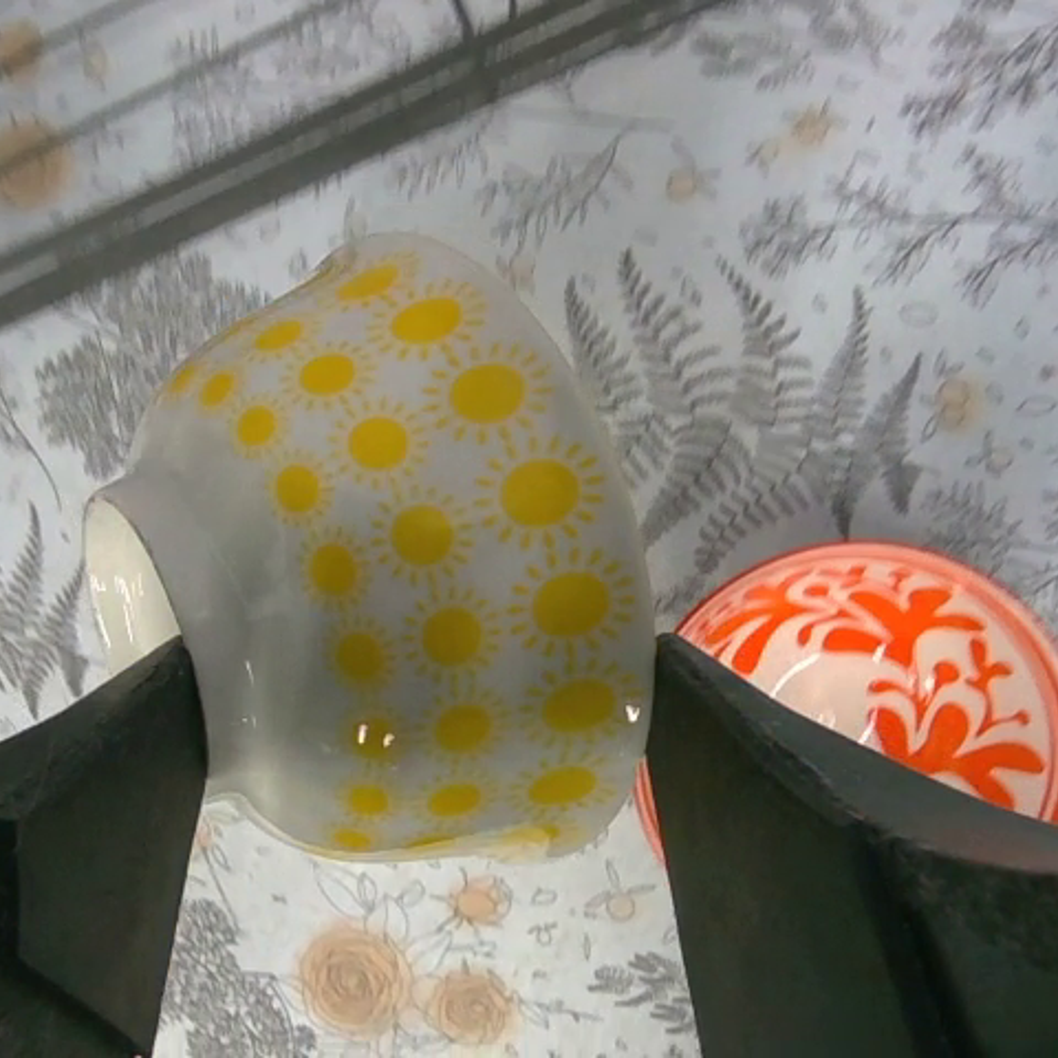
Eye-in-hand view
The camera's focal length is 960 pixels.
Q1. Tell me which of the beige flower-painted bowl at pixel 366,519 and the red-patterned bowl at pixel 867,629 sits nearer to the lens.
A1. beige flower-painted bowl

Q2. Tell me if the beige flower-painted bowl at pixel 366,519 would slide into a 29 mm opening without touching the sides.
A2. no

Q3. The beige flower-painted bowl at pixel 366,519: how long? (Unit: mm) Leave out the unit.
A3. 96

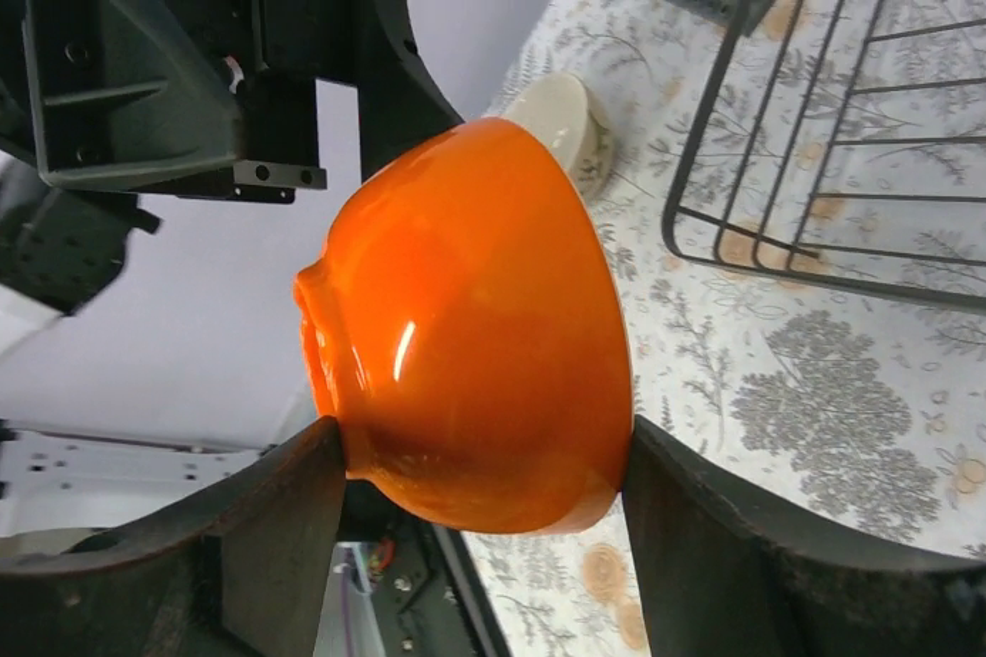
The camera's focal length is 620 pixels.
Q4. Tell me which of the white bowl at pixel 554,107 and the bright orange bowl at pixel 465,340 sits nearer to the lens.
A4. bright orange bowl

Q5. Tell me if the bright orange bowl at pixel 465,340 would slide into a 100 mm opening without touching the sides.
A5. yes

